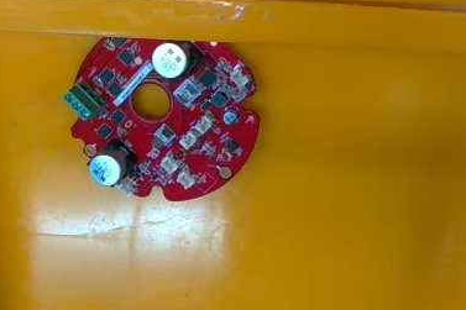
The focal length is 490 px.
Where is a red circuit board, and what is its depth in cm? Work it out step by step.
Position in the image: (193, 148)
Edges: (92, 116), (259, 125)
Size in pixels = √((259 - 92)² + (125 - 116)²) = 167 px
Actual size ≈ 8.1 cm
Distance = focal length × actual size / size in pixels = 490 × 8.1 / 167 = 23.8 cm
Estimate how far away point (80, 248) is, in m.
0.279
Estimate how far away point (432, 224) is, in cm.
27.3
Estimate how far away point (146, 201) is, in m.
0.266
